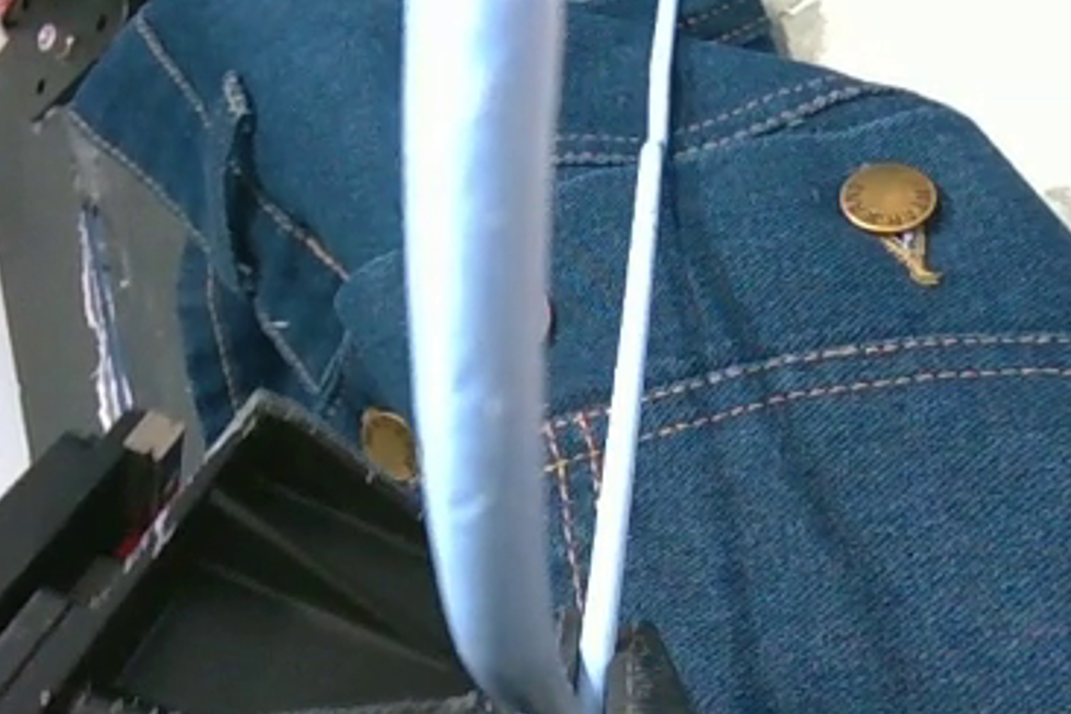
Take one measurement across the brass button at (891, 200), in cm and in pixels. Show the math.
True size ≈ 1.7 cm
Opposite edges: (841, 200), (937, 200)
Size in pixels = 937 - 841 = 96 px
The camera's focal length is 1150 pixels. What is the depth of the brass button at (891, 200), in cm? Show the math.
Depth = focal length * true size / size in pixels = 1150 * 1.7 / 96 = 20.4 cm
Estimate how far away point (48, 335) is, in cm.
42.3
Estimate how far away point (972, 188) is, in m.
0.204
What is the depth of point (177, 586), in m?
0.172
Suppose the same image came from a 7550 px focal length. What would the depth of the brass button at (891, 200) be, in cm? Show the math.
Depth = focal length * true size / size in pixels = 7550 * 1.7 / 96 = 133.7 cm
